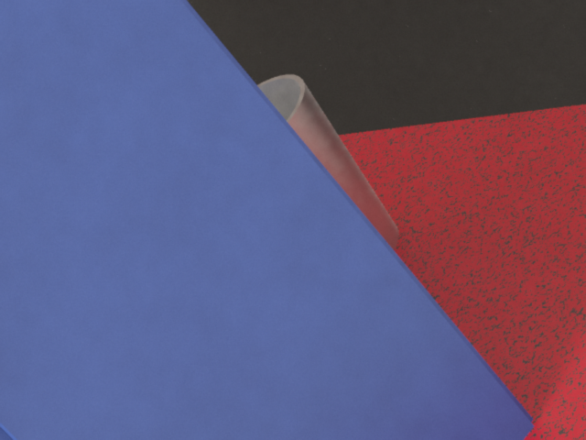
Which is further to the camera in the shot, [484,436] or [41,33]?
[484,436]

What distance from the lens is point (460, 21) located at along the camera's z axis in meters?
1.73

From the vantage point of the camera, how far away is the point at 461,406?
3.319ft

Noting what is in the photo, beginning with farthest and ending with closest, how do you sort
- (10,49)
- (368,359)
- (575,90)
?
(575,90) → (368,359) → (10,49)

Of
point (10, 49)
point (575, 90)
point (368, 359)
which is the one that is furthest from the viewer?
point (575, 90)

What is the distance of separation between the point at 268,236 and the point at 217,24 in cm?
99.5

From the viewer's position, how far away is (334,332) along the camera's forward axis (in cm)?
97.0

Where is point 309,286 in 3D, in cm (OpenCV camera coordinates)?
(0.7, 3.0, 96.0)

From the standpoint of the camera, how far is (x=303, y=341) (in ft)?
3.16

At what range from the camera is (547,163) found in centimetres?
120.4

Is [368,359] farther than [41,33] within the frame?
Yes

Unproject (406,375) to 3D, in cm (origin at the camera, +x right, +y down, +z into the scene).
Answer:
(5.2, 7.2, 99.3)

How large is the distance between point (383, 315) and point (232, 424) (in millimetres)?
90

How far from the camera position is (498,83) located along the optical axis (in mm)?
1768

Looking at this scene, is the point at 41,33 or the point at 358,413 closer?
the point at 41,33

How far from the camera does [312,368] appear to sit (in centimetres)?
96.6

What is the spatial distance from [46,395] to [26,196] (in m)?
0.08

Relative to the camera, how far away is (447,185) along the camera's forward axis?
1.26 meters

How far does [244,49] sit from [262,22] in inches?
2.13

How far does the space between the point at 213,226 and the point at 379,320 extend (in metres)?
0.10

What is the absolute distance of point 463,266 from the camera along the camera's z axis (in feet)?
3.87

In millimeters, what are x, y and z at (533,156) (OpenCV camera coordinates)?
(136, -36, 1219)

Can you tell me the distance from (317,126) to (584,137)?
149mm
